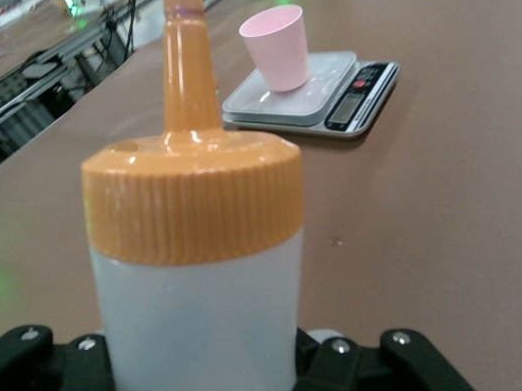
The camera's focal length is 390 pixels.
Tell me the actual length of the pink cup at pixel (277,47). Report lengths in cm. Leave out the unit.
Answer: 10.2
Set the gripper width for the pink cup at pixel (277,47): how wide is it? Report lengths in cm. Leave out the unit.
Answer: 6.9
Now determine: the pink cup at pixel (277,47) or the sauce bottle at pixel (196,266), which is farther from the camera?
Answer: pink cup
